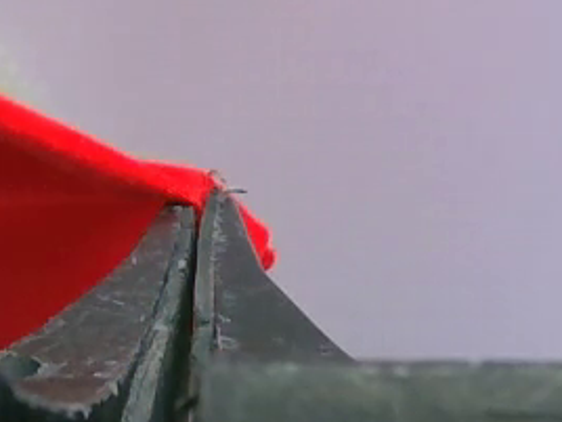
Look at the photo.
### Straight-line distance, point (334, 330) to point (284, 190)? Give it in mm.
About 137 millimetres.

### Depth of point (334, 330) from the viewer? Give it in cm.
The camera is 75.7 centimetres from point (334, 330).

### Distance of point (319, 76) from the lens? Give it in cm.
Roughly 65.5 centimetres from the viewpoint.

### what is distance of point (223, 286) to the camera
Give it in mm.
The camera is 101 millimetres from point (223, 286).

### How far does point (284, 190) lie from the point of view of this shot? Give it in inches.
28.4 inches or so.

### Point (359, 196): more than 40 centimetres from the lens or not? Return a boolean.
true

